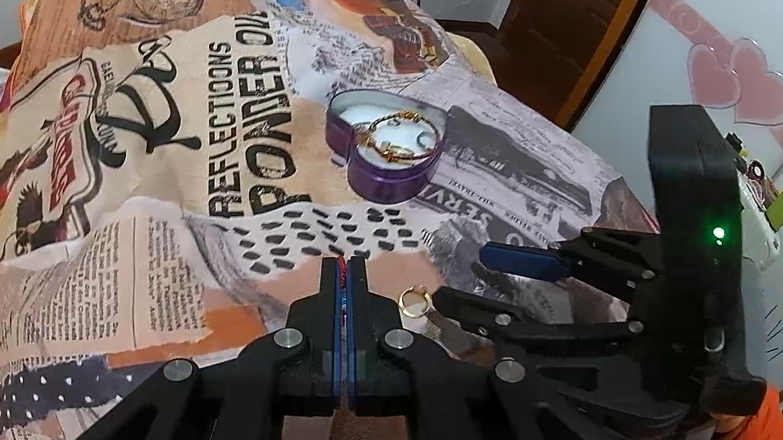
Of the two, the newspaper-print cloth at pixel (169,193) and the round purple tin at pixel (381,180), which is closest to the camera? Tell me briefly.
Should be the newspaper-print cloth.
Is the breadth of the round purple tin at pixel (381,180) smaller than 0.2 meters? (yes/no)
Yes
